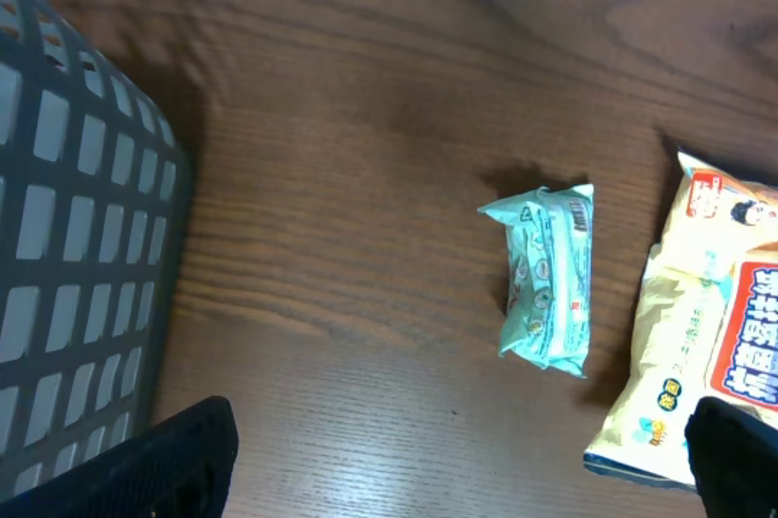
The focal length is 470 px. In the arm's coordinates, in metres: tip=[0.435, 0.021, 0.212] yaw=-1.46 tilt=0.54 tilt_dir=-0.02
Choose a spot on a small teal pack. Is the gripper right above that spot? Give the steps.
Small teal pack: pixel (545, 216)
Going straight down, the gripper lands at: (430, 336)
Offset right in the picture: about 0.067 m
Offset up in the picture: about 0.075 m
Picture right, in the arm's axes = (cos(yaw), sin(yaw)) = (cos(-1.46), sin(-1.46)) = (0.111, -0.994)
Picture up, in the arm's axes = (-sin(yaw), cos(yaw)) = (0.994, 0.111)
Move = offset right * picture right + offset up * picture up = 0.067 * (0.111, -0.994) + 0.075 * (0.994, 0.111) = (0.082, -0.058) m
Target = tip + move = (0.435, 0.021) + (0.082, -0.058) = (0.517, -0.037) m
Length of the move = sqrt(0.082^2 + (-0.058)^2) = 0.100 m
Lined up (within 0.02 m)? 0.100 >= 0.02, so no
